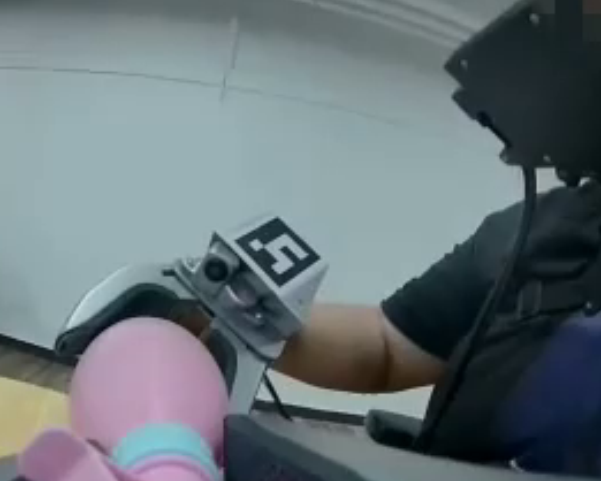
[request] What's the depth of point [100, 65] in this frame? A rough figure will do.
[reply] roughly 2.4 meters
[request] how far point [355, 31] from point [58, 194]
A rough figure will do.
[reply] roughly 3.0 meters
[request] Camera-to-point [355, 31] range? A rough figure will do.
[reply] roughly 3.1 meters
[request] Distance to point [364, 1] exceeds distance to point [31, 240] by how much? A rough figure will do.
[reply] roughly 0.4 meters
[request] Point [58, 194] is it farther from camera than point [376, 247]? Yes or no?
[reply] no
[request] I want to know how far point [376, 247] is from point [100, 65]. A rough figure will do.
[reply] roughly 2.8 meters
